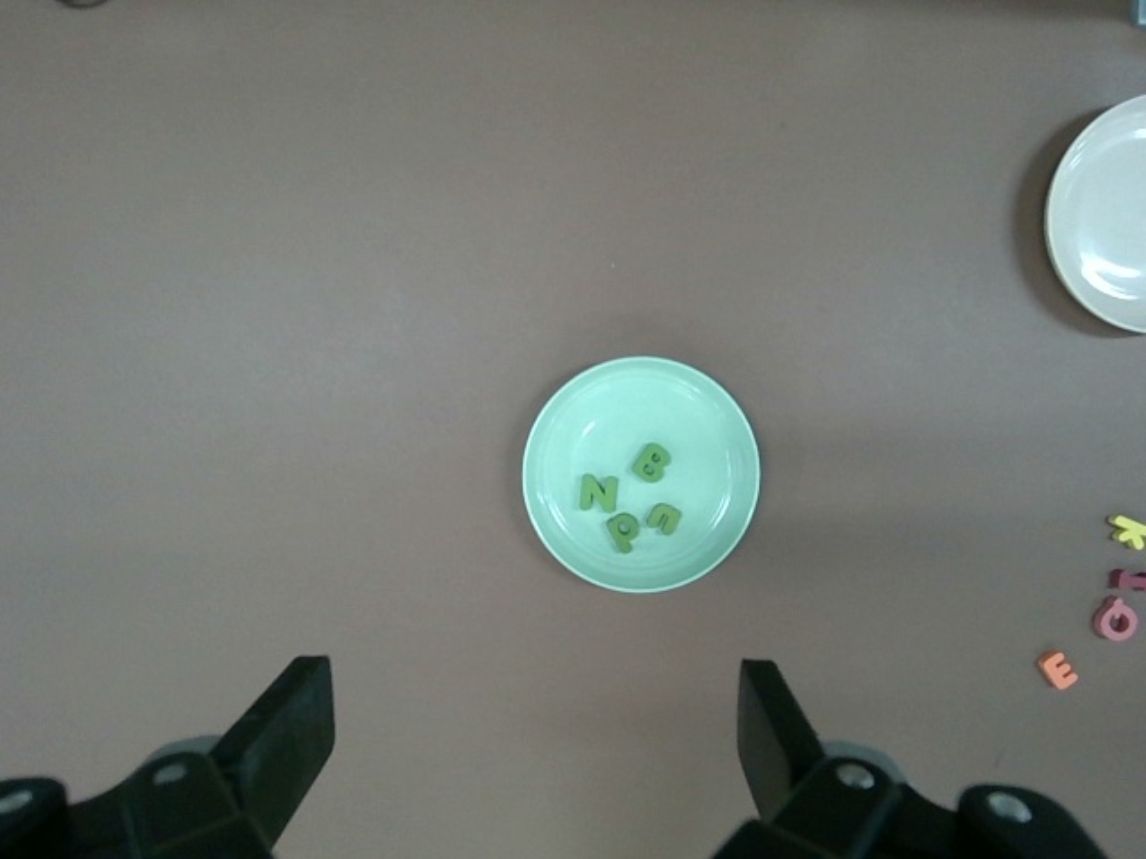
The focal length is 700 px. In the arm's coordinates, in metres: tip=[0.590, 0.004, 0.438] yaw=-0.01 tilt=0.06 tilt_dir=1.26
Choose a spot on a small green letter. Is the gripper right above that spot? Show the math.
Small green letter: pixel (650, 466)
Going straight down, the gripper lands at: (559, 492)
Error right in the picture ≈ 0.079 m
Error up in the picture ≈ 0.021 m
Picture right, in the arm's axes = (cos(yaw), sin(yaw)) = (cos(-0.01), sin(-0.01)) = (1.000, -0.010)
Picture up, in the arm's axes = (-sin(yaw), cos(yaw)) = (0.010, 1.000)
Move = error right × picture right + error up × picture up = 0.079 × (1.000, -0.010) + 0.021 × (0.010, 1.000) = (0.079, 0.020) m
Target = tip + move = (0.590, 0.004) + (0.079, 0.020) = (0.669, 0.024) m
Length of the move = √(0.079² + 0.020²) = 0.081 m
Lined up (within 0.02 m)? 0.081 ≥ 0.02, so no
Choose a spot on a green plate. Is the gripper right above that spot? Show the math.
Green plate: pixel (627, 403)
Going straight down, the gripper lands at: (559, 492)
Error right in the picture ≈ 0.060 m
Error up in the picture ≈ 0.076 m
Picture right, in the arm's axes = (cos(yaw), sin(yaw)) = (cos(-0.01), sin(-0.01)) = (1.000, -0.010)
Picture up, in the arm's axes = (-sin(yaw), cos(yaw)) = (0.010, 1.000)
Move = error right × picture right + error up × picture up = 0.060 × (1.000, -0.010) + 0.076 × (0.010, 1.000) = (0.061, 0.075) m
Target = tip + move = (0.590, 0.004) + (0.061, 0.075) = (0.651, 0.079) m
Length of the move = √(0.061² + 0.075²) = 0.097 m
Lined up (within 0.02 m)? 0.097 ≥ 0.02, so no
